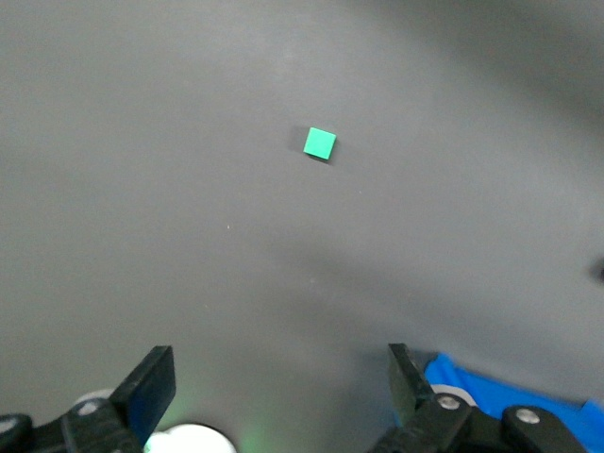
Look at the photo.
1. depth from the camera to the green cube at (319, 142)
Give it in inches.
Around 20.1 inches.
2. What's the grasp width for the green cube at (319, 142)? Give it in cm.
Roughly 3.7 centimeters.
